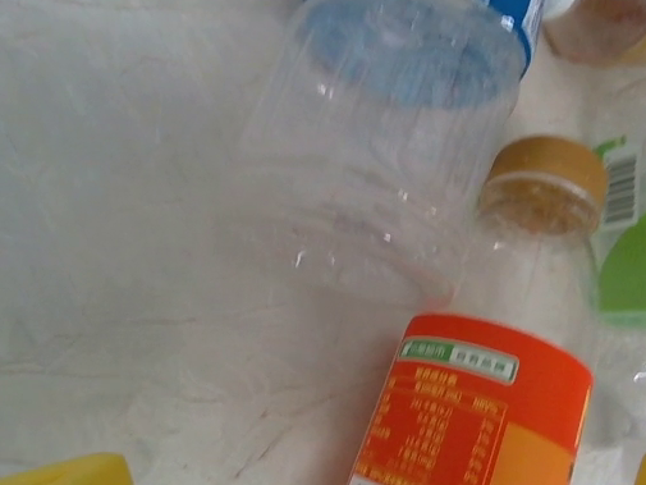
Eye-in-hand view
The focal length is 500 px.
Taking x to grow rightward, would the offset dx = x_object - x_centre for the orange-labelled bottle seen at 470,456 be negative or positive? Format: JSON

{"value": "positive"}

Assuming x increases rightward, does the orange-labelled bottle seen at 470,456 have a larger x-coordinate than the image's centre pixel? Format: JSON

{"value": "yes"}

